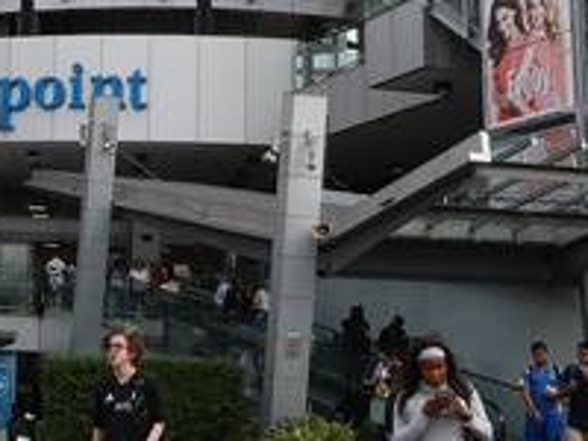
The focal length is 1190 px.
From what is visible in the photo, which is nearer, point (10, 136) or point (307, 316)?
point (307, 316)

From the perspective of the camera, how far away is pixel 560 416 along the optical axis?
55.7 ft

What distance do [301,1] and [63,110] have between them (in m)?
9.03

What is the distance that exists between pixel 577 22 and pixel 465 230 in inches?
194

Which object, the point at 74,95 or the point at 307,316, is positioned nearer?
the point at 307,316

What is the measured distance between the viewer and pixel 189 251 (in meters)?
35.4

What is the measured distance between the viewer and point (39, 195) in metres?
37.3

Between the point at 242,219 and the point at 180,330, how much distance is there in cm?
237

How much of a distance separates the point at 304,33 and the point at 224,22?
2.53 metres

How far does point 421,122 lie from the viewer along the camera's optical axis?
98.9ft

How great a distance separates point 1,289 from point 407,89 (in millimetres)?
10527

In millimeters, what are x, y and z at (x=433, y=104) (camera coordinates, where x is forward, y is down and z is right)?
(28417, -2701, 3174)

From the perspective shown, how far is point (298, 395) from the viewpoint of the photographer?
63.9 ft

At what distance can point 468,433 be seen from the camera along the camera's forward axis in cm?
684

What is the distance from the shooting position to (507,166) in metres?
16.8

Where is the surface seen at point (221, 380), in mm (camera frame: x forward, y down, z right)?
(19758, 2655, -1215)

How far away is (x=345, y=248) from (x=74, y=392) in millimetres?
5069

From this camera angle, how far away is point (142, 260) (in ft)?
98.6

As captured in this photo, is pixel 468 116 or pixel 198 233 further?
pixel 468 116

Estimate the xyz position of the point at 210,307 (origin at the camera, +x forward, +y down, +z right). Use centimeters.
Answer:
(2300, 167, -164)

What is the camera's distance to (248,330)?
70.5 feet
